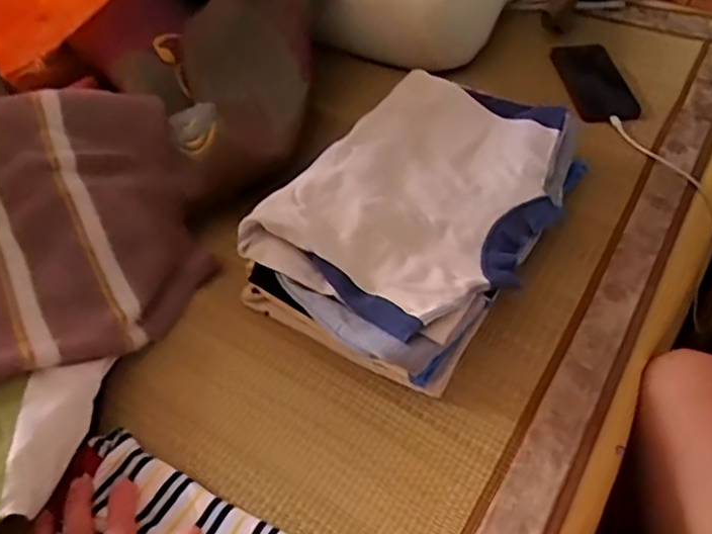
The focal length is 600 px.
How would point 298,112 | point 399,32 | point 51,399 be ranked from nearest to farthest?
point 51,399 → point 298,112 → point 399,32

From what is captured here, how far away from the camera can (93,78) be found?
0.763 m

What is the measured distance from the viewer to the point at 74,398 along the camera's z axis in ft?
1.569

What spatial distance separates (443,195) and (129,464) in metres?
0.358

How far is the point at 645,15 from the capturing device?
91.2cm

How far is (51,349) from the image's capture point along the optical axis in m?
0.494

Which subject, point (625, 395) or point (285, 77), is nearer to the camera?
point (625, 395)

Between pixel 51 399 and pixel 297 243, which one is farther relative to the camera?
pixel 297 243

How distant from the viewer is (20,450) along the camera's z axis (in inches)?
17.03

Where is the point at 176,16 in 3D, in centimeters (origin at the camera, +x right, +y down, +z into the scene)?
(-25.8, -36.1, 88.9)

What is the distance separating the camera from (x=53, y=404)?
46.7cm

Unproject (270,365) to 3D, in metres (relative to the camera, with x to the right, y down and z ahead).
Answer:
(-0.074, 0.086, 0.529)

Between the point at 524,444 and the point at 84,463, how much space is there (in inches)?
13.49

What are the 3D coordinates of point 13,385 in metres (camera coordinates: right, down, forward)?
(-0.257, 0.090, 0.474)

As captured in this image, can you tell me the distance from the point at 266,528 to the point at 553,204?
398mm

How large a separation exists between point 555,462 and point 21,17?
676 mm

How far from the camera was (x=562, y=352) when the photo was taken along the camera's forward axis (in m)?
0.532

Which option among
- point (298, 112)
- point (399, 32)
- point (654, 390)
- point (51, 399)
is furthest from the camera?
point (399, 32)

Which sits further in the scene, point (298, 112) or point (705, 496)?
point (298, 112)

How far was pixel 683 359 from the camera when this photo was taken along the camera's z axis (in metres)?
0.531

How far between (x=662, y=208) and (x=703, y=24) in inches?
16.51

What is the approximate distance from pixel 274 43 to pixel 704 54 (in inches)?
23.78

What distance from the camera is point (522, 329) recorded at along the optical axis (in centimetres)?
55.8
